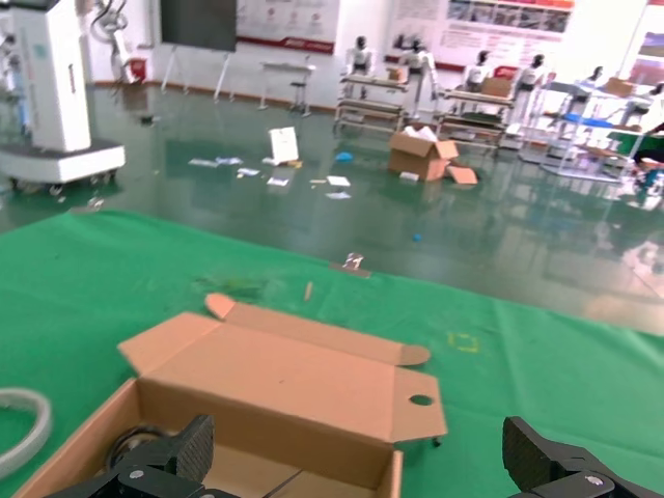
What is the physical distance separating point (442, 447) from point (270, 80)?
688.1 centimetres

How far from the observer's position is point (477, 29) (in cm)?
582.0

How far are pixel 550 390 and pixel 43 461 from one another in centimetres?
53.3

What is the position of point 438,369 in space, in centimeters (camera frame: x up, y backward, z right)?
(-14.7, -50.5, 13.0)

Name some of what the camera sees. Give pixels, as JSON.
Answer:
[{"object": "cable", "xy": [136, 441]}]

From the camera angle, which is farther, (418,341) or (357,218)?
(357,218)

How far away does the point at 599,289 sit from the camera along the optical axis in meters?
2.761

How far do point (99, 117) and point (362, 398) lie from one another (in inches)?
212.38

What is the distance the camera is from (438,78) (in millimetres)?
6296

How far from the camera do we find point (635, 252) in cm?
353.3

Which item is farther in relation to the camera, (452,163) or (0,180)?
(452,163)

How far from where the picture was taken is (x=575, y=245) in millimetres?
3471

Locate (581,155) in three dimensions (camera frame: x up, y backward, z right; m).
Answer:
(1.384, -5.776, 3.546)

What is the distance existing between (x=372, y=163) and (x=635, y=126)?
3766 mm

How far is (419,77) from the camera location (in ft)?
19.802

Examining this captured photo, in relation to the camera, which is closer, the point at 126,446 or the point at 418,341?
the point at 126,446

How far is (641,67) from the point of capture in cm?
560.8

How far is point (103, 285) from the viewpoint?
1.877 ft
